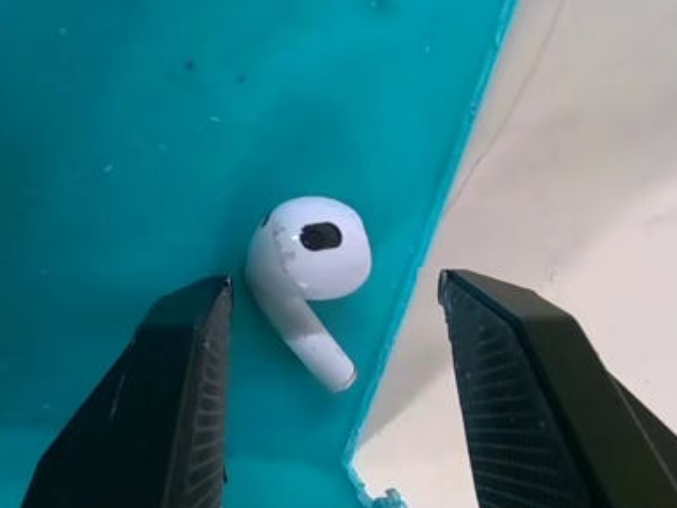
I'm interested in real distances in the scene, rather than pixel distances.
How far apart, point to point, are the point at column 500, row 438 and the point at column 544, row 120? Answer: 7.1 centimetres
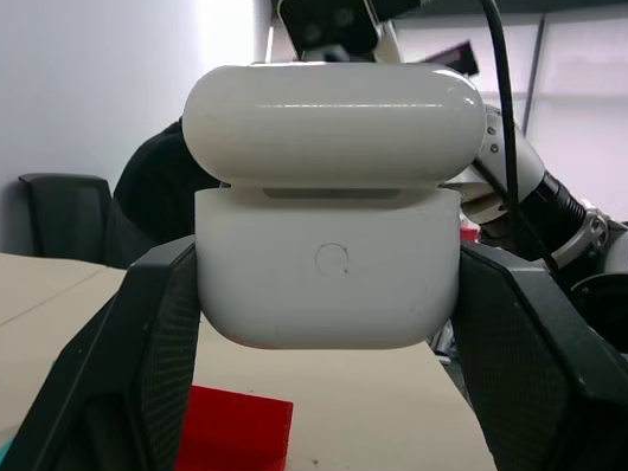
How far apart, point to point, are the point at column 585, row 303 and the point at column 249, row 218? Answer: 28.1 centimetres
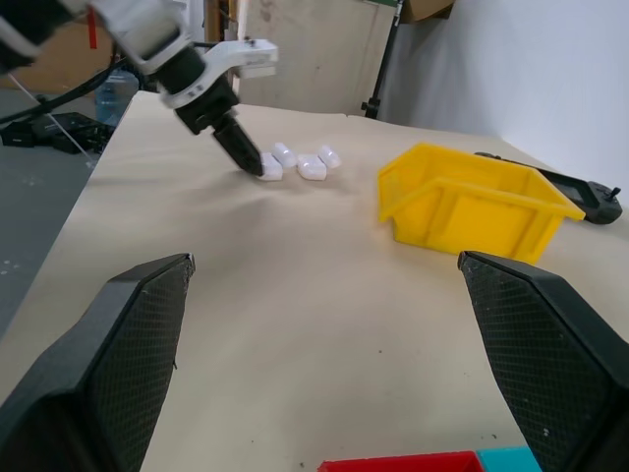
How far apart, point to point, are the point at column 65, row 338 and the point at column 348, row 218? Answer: 37.8 centimetres
